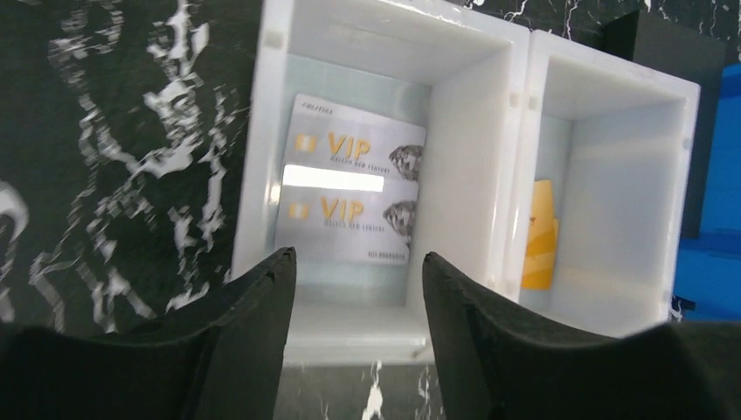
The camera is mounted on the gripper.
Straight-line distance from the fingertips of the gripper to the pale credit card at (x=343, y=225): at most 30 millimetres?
no
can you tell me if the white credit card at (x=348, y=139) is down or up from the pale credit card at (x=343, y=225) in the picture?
up
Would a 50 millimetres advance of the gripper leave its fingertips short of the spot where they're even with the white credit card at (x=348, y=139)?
yes
